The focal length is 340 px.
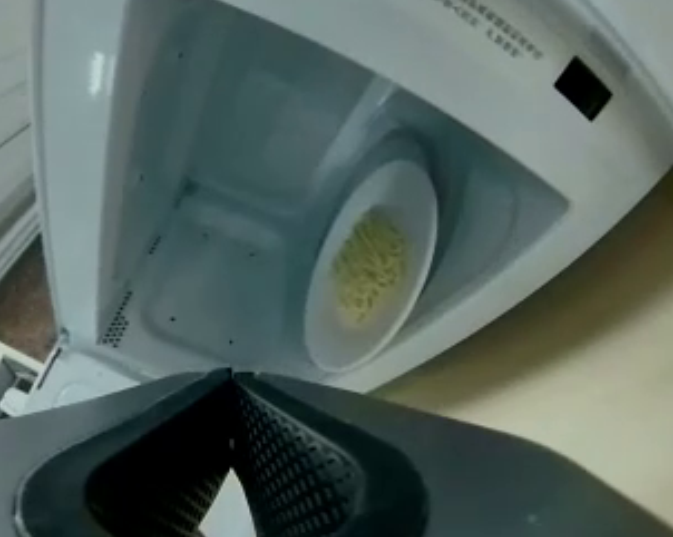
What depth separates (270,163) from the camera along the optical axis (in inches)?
15.86

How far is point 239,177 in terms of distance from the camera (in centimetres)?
41.3

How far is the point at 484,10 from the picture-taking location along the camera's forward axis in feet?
0.243

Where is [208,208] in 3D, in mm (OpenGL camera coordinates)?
(-162, 75, -405)

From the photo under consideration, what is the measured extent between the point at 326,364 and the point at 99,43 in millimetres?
207

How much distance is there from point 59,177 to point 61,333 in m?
0.178

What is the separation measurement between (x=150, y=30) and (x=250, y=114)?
28.8 cm

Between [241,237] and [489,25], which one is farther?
[241,237]

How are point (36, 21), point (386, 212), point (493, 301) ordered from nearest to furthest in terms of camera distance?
point (36, 21)
point (493, 301)
point (386, 212)

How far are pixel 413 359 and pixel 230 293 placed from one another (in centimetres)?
22.0

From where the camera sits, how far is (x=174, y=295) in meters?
0.314

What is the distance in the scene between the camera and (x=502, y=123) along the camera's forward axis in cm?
10.0

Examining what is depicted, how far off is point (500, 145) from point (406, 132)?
167 mm

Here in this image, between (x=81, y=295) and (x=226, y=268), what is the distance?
209 millimetres

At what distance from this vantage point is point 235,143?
1.235 ft

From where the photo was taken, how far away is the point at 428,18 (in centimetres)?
7.5

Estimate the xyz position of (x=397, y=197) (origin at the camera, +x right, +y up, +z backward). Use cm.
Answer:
(4.0, 4.4, -21.6)

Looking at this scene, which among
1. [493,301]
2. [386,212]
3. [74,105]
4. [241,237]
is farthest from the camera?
[241,237]

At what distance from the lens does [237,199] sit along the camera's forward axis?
426 millimetres

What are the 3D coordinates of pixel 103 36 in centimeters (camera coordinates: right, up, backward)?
(-6.5, 6.7, -6.7)

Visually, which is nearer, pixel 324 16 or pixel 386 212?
pixel 324 16

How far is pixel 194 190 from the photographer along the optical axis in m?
0.398
